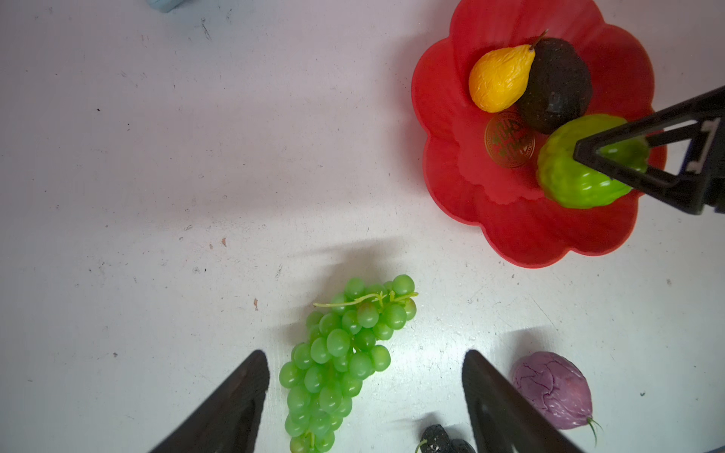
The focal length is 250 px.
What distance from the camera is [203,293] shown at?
0.792ft

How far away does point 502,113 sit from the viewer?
281 mm

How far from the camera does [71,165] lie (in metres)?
0.235

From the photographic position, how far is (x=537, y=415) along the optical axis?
0.065 m

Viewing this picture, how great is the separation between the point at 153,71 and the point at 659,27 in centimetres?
58.2

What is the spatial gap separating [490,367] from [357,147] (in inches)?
8.71

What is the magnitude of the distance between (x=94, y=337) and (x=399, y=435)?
299mm

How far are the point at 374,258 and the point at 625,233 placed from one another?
0.236 m

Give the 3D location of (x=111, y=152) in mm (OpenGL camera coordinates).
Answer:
(-238, 62, -239)

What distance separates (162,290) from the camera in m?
0.238

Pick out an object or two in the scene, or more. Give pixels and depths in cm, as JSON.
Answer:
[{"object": "table", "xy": [157, 157], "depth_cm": 24.3}, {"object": "bumpy green fruit", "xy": [568, 176], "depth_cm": 21.7}, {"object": "glossy scalloped bowl", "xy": [529, 235], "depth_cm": 24.9}, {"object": "veined purple ball", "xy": [553, 386], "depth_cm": 22.6}]

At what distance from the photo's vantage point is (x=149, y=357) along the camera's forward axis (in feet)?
0.767

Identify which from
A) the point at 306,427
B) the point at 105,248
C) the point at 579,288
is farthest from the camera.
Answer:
the point at 579,288

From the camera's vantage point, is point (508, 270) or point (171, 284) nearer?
point (171, 284)

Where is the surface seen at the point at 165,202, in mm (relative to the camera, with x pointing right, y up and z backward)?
(-189, 18, -242)

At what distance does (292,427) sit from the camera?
20.9 centimetres

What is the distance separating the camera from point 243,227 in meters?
0.248

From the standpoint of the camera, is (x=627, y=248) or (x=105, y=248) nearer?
(x=105, y=248)
